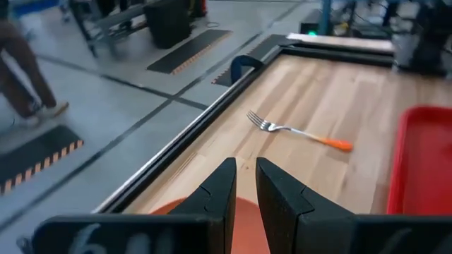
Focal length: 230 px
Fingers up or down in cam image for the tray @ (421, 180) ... down
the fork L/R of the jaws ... right
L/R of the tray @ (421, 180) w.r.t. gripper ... right
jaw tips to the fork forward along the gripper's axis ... 14 inches
